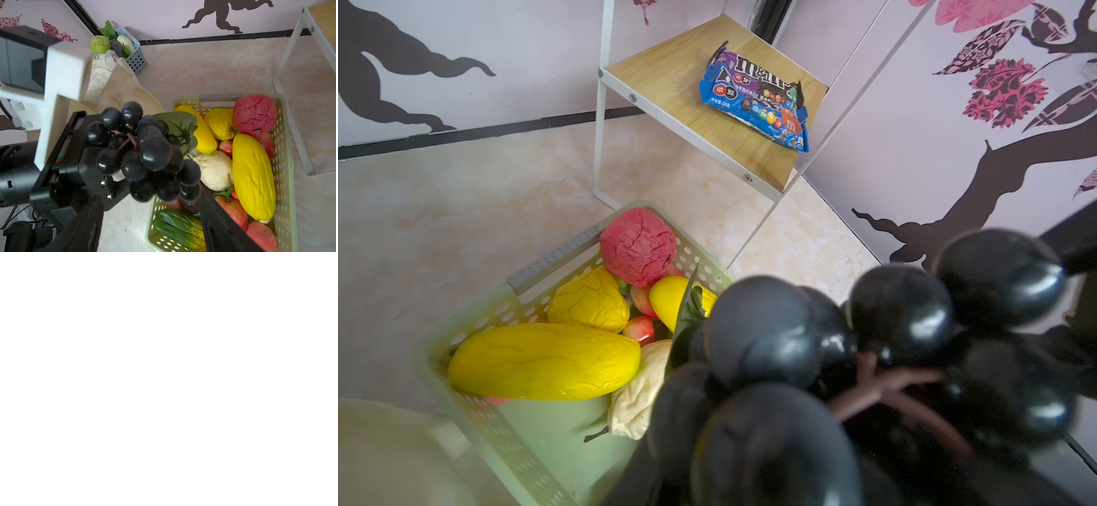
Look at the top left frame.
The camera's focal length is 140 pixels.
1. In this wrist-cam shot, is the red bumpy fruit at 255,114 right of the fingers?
Yep
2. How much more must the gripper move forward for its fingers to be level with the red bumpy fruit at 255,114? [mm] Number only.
147
